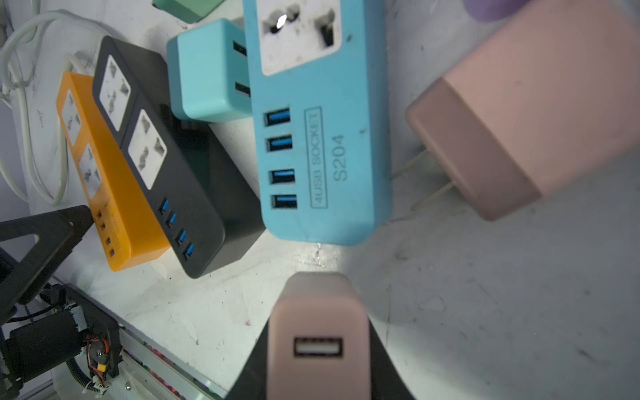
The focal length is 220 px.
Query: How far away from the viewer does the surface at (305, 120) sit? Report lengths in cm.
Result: 8.2 cm
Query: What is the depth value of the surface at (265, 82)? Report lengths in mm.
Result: 89 mm
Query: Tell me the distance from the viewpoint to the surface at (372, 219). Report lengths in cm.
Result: 7.4 cm
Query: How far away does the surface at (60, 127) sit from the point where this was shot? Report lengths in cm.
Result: 28.9 cm
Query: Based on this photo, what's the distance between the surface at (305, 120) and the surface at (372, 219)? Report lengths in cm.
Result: 4.1 cm
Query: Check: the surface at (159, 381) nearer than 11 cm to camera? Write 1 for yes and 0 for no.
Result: 0
